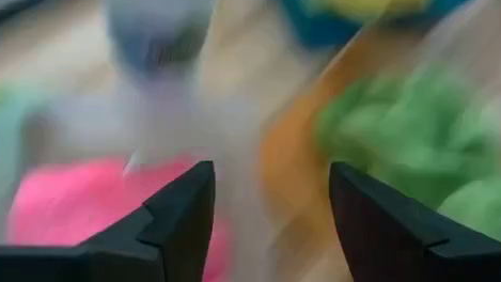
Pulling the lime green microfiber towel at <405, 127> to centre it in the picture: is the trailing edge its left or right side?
right

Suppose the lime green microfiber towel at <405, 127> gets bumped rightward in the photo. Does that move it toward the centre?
no

